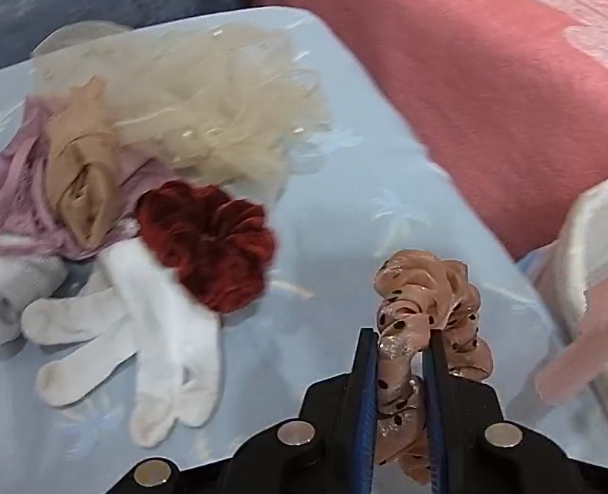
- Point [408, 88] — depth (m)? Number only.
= 0.485
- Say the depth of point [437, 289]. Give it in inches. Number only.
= 4.8
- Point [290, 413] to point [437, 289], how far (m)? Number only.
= 0.123
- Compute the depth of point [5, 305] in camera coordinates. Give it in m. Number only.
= 0.206
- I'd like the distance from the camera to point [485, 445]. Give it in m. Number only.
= 0.072
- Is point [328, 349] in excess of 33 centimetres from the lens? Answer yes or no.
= no
